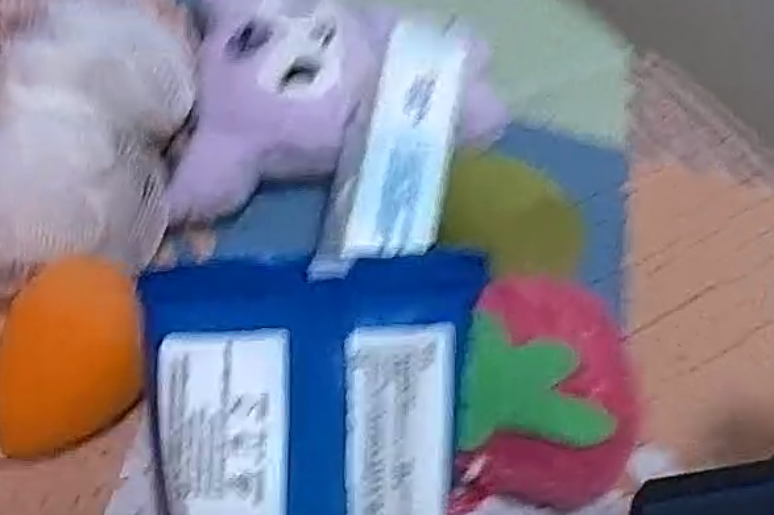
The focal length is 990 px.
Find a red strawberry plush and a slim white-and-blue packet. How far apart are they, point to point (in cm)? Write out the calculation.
Red strawberry plush: at (547, 394), depth ~ 22.6 cm
Slim white-and-blue packet: at (402, 150), depth ~ 24.8 cm
Offset across the image ~ 6.9 cm
Depth offset = 24.8 - 22.6 = 2.2 cm
Straight-line distance = sqrt(offset across the image**2 + depth offset**2) = sqrt(6.9**2 + 2.2**2) = 7.2 cm
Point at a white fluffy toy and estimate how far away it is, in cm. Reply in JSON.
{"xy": [79, 144], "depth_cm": 23.9}
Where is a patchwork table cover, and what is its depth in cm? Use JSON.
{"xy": [699, 302], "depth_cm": 29.4}
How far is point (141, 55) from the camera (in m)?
0.244
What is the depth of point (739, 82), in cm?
101.5
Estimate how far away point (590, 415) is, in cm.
22.4
